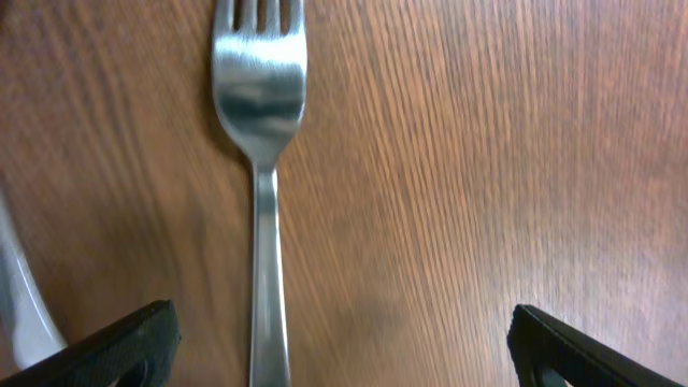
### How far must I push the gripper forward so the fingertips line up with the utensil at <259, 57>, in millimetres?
Roughly 45 millimetres ahead of the tips.

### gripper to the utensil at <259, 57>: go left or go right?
Left for the utensil at <259, 57>.

